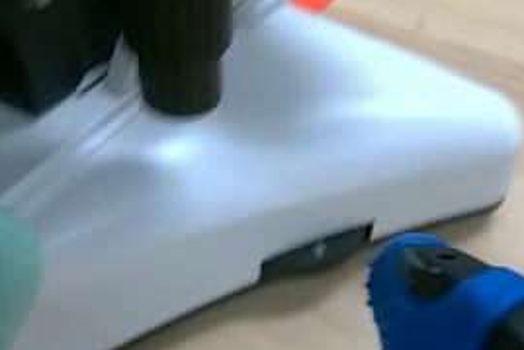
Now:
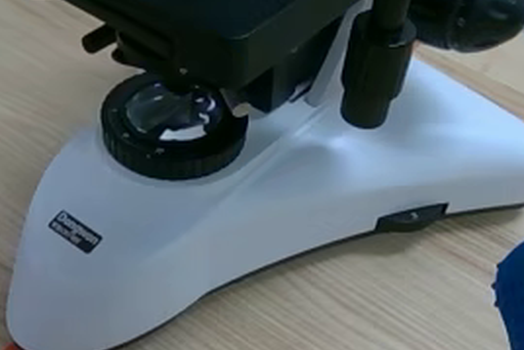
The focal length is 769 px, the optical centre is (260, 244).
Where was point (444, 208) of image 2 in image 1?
[369, 230]
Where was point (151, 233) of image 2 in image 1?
out of view
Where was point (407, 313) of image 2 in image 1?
out of view
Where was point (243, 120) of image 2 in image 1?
out of view
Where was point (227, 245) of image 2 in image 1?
out of view
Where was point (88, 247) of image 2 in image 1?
out of view
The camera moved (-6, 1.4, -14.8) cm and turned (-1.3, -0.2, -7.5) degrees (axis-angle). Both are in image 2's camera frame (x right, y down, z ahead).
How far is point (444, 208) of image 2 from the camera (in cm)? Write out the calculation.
Same point in image 1: (369, 230)
Lens distortion: small
Without the rotation = (369, 230) rotated by (1.3, 0.2, 7.5) degrees = (374, 227)
Shift in x = 374 - 444 = -70 px
Pixels from centre = 374 - 260 = 114 px
Depth = (focal length × move right - pixels from centre × move ahead) / shift = (769 × (-6) - 114 × (-14.8)) / (-70) = (-4614 - (-1687.2)) / (-70) = -2926.8 / (-70) = 41.8 cm
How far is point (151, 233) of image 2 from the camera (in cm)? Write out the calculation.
Same point in image 1: out of view, so can't triangulate
Depth ≈ 32.1 cm
